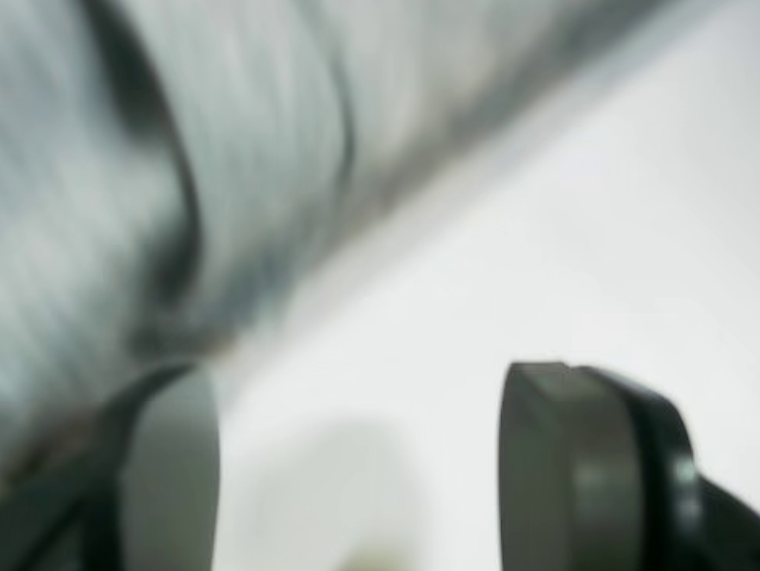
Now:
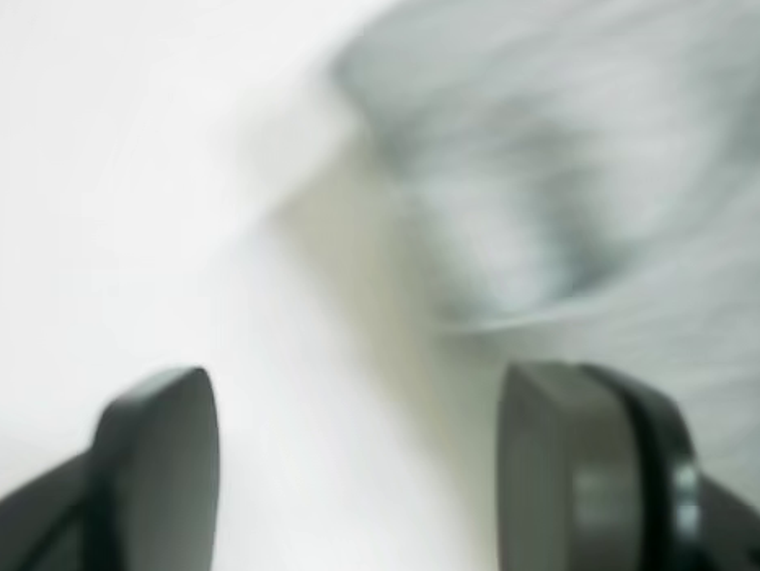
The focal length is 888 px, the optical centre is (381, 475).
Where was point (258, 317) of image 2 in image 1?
out of view
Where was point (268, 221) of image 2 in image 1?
out of view
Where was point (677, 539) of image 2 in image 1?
on the gripper
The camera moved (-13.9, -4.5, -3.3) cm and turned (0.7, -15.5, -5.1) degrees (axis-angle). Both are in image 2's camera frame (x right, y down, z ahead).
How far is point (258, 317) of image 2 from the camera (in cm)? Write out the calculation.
Same point in image 1: out of view, so can't triangulate
Depth ≈ 21.3 cm
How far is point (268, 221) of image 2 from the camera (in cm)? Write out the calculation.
Same point in image 1: out of view, so can't triangulate
Depth ≈ 21.2 cm
